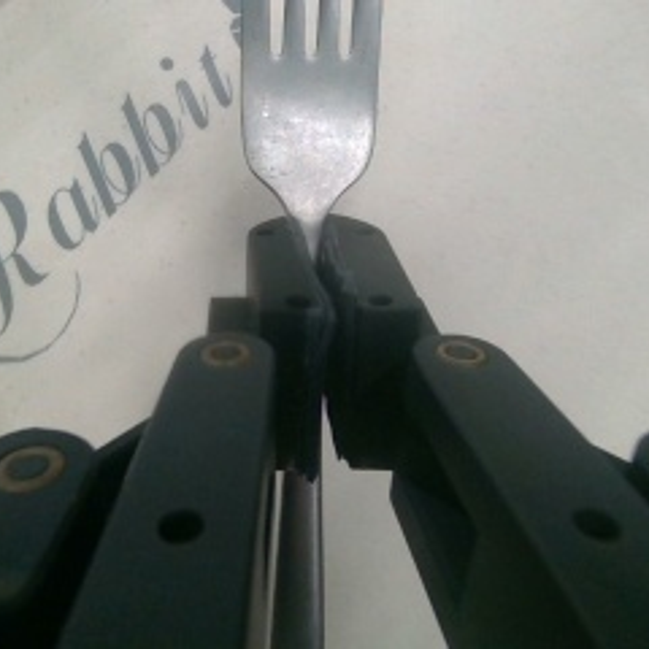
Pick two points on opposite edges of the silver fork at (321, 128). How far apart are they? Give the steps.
True span ≈ 2.4 cm
Edges: (244, 128), (371, 128)
Span in the image = 371 - 244 = 127 px
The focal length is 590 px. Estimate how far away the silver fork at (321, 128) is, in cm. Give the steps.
Distance = focal length * true span / span in the image = 590 * 2.4 / 127 = 11.1 cm
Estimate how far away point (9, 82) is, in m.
0.13
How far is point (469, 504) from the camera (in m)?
0.06
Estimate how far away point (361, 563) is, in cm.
14.7
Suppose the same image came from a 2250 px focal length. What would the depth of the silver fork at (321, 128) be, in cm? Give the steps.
Distance = focal length * true span / span in the image = 2250 * 2.4 / 127 = 42.5 cm
